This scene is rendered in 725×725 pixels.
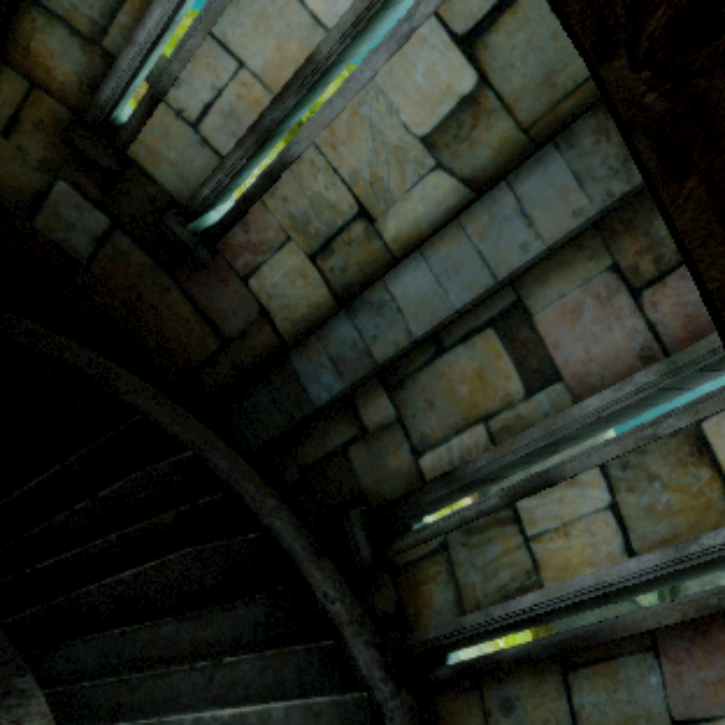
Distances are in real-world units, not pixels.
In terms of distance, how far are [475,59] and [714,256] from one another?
3.54 metres

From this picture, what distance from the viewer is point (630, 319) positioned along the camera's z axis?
4008 millimetres

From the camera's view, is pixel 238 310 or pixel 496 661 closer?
pixel 496 661

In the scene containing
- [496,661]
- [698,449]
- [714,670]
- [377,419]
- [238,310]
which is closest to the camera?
[714,670]

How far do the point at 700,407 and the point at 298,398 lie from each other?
9.82 feet

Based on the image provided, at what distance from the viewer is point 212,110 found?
5.10 meters

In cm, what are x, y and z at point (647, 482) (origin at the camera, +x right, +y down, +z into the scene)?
(155, 64, 393)

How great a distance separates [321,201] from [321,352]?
1087mm

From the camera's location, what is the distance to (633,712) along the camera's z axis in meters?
3.74

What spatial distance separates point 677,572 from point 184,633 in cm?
303

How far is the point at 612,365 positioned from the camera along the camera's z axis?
13.5 ft

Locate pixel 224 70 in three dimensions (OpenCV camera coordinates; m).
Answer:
(-0.88, -1.90, 4.89)

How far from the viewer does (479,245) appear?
4.45 meters

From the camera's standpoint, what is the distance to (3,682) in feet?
12.7

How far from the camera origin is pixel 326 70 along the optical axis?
4.71 meters

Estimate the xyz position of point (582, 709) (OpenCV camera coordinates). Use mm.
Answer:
(1206, 1884, 3972)

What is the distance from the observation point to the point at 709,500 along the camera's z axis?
12.0ft

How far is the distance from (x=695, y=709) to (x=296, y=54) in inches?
168

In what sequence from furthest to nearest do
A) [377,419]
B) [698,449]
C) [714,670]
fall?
1. [377,419]
2. [698,449]
3. [714,670]

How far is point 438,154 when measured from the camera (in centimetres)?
453

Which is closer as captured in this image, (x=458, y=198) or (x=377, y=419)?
(x=458, y=198)

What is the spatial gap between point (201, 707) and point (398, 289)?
9.25 feet

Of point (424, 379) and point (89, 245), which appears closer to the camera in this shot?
point (424, 379)
